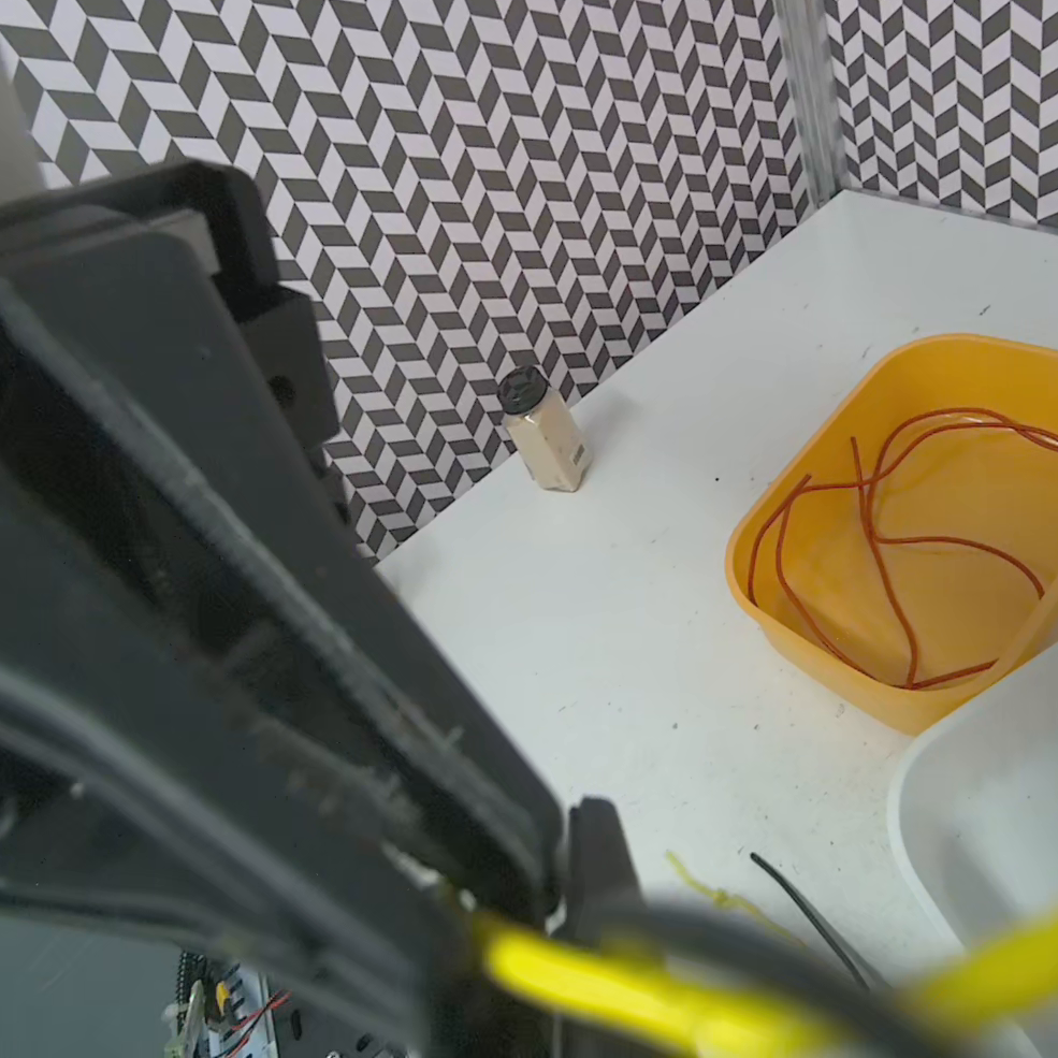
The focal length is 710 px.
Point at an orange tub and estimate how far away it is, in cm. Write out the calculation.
Location: (990, 487)
Endpoints: (821, 681), (1057, 351)
Size in the image = sqrt((1057 - 821)**2 + (681 - 351)**2) = 406 px
Actual size ~ 25.6 cm
Distance from the camera = focal length * actual size / size in the image = 710 * 25.6 / 406 = 44.8 cm
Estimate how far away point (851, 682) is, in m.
0.40
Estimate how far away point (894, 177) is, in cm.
77.6
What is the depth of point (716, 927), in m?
0.07
